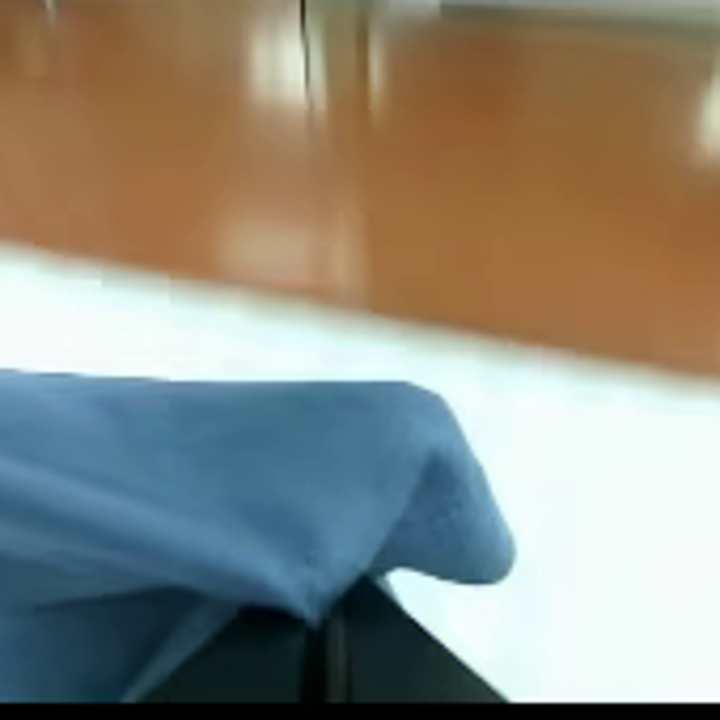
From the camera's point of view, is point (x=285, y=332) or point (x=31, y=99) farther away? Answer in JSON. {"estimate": "point (x=31, y=99)"}
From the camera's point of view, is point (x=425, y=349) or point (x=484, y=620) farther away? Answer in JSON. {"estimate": "point (x=425, y=349)"}
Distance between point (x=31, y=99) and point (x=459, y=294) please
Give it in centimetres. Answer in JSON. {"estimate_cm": 55.9}
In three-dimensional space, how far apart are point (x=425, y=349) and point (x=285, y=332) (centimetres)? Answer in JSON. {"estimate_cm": 13.2}
